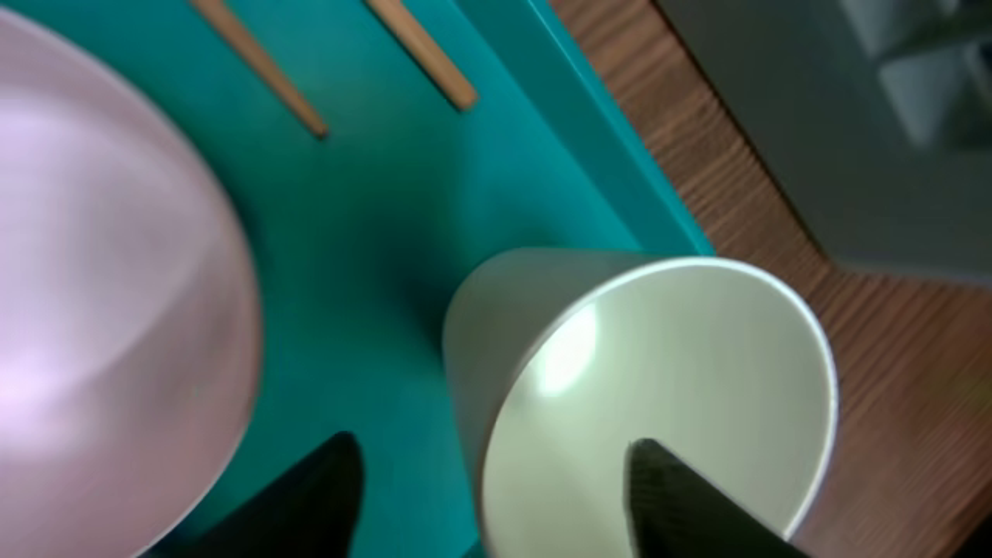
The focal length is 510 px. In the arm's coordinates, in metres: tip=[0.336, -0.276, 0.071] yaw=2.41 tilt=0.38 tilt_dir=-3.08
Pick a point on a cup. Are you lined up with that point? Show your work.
Cup: pixel (622, 386)
Spot straight below the gripper: (492, 459)
Error right in the image ≈ 0.053 m
Error up in the image ≈ -0.009 m (as if seen from straight overhead; perspective puts the point's pixel above the landing spot)
Image right, in the arm's axes = (cos(yaw), sin(yaw)) = (cos(2.41), sin(2.41)) = (-0.744, 0.668)
Image up, in the arm's axes = (-sin(yaw), cos(yaw)) = (-0.668, -0.744)
Move = error right × image right + error up × image up = 0.053 × (-0.744, 0.668) + (-0.009) × (-0.668, -0.744) = (-0.033, 0.042) m
Goal = tip + move = (0.336, -0.276) + (-0.033, 0.042) = (0.303, -0.234) m
Length of the move = √((-0.033)² + 0.042²) = 0.053 m
Lined up (within 0.02 m)? 0.053 ≥ 0.02, so no
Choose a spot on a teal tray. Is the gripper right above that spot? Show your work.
Teal tray: pixel (388, 279)
Spot straight below the gripper: (492, 459)
Error right in the image ≈ -0.014 m
Error up in the image ≈ 0.022 m
Image right, in the arm's axes = (cos(yaw), sin(yaw)) = (cos(2.41), sin(2.41)) = (-0.744, 0.668)
Image up, in the arm's axes = (-sin(yaw), cos(yaw)) = (-0.668, -0.744)
Move = error right × image right + error up × image up = -0.014 × (-0.744, 0.668) + 0.022 × (-0.668, -0.744) = (-0.004, -0.026) m
Goal = tip + move = (0.336, -0.276) + (-0.004, -0.026) = (0.332, -0.302) m
Length of the move = √((-0.004)² + (-0.026)²) = 0.026 m
Lined up (within 0.02 m)? 0.026 ≥ 0.02, so no
